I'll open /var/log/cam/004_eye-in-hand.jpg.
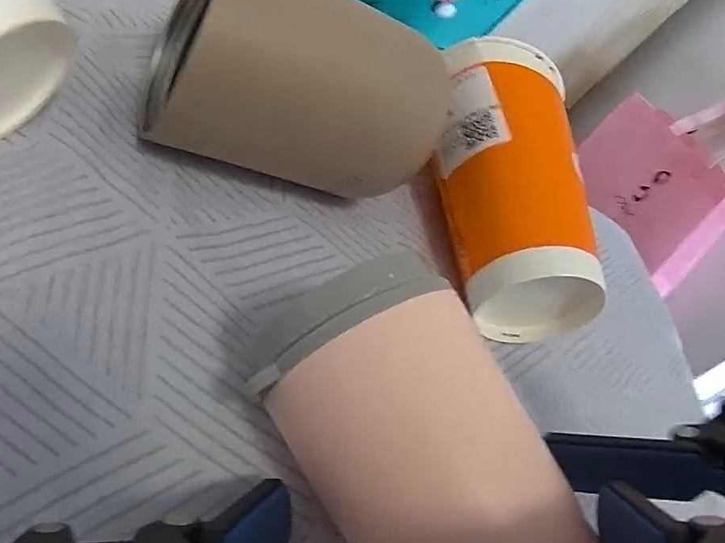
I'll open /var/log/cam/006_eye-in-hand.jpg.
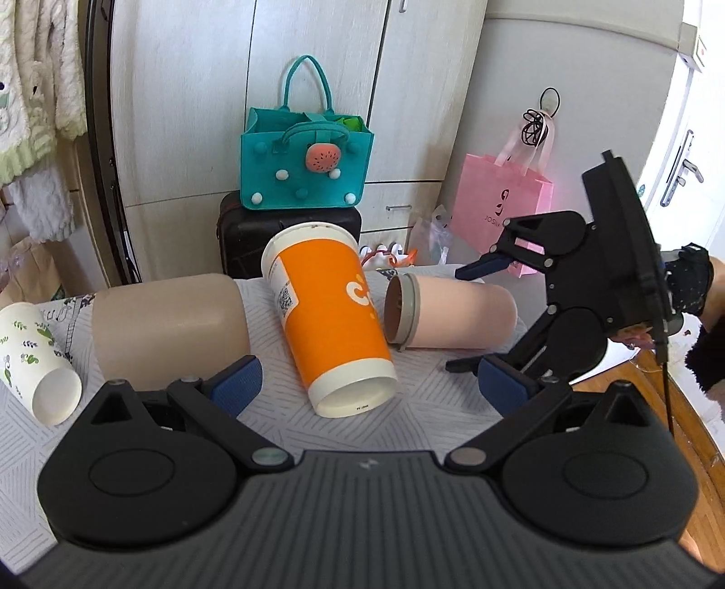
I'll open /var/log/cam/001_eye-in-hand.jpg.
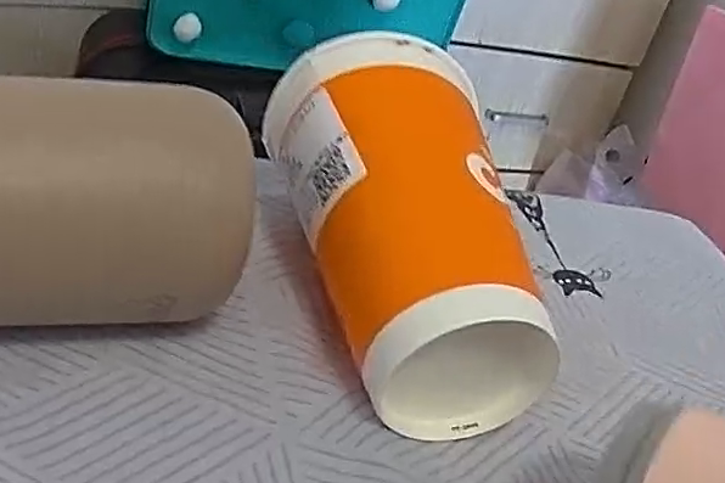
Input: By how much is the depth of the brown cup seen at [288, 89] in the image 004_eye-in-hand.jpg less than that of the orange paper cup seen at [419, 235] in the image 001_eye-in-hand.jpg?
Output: 10.1 centimeters.
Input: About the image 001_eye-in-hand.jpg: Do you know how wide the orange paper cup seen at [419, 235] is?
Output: About 6.6 centimeters.
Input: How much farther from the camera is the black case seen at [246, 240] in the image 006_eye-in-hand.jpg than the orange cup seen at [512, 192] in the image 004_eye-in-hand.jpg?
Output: 49.5 centimeters.
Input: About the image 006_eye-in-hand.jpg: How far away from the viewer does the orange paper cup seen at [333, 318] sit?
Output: About 21.6 centimeters.
